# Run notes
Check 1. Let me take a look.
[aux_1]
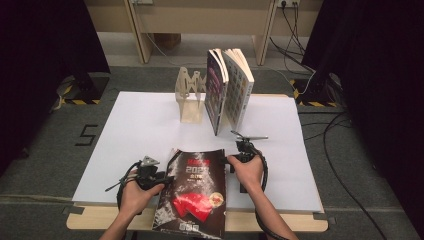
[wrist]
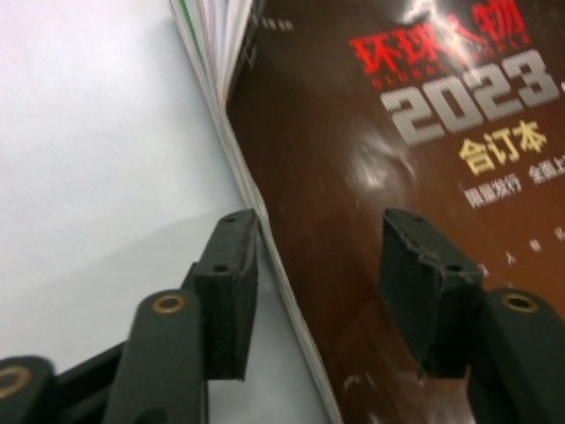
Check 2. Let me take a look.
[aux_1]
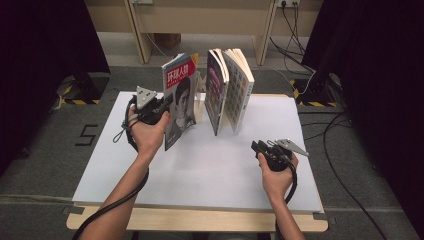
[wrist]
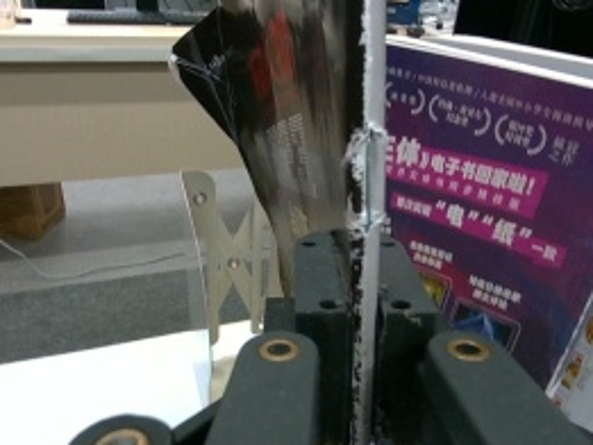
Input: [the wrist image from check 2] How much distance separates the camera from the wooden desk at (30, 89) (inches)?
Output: 52.1 in
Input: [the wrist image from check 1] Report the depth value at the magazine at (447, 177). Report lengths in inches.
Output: 5.1 in
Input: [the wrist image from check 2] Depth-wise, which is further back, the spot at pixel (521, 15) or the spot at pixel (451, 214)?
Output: the spot at pixel (521, 15)
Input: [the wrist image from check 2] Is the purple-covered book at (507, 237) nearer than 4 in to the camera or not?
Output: no
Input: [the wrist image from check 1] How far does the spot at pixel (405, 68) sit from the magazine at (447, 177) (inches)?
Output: 1.9 in
